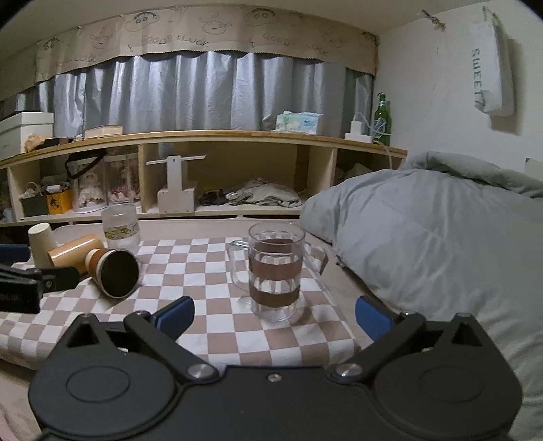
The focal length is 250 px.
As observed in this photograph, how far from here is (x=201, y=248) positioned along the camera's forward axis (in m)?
0.533

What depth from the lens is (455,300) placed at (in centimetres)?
33.2

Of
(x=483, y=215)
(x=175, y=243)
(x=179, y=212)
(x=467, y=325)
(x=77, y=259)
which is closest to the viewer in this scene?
(x=467, y=325)

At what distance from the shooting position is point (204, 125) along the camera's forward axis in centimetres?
101.1

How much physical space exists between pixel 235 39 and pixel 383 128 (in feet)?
2.576

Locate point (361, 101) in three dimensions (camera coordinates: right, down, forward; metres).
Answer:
(0.437, -0.691, 1.133)

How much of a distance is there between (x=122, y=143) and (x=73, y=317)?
631 millimetres

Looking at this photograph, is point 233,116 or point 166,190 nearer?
point 166,190

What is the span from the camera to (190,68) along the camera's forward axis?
2.950 feet

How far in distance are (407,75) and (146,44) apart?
116.9 centimetres

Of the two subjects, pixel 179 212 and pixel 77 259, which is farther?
pixel 179 212

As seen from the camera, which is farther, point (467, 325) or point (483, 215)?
point (483, 215)

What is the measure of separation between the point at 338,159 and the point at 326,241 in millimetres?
501

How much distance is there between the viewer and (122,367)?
0.049 m

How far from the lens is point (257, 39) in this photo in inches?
34.90

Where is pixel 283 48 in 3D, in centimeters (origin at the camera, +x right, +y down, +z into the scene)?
(2.8, -85.5, 92.9)

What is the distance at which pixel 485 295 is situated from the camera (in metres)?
0.288

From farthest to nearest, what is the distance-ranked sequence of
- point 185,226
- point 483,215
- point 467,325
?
point 185,226, point 483,215, point 467,325

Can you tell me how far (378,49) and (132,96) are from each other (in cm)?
124.2

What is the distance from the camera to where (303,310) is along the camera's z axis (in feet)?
1.239

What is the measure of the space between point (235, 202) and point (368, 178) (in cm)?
48.7

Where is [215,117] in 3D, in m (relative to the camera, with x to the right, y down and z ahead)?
(-0.275, -0.520, 1.009)

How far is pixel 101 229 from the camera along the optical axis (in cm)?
68.0
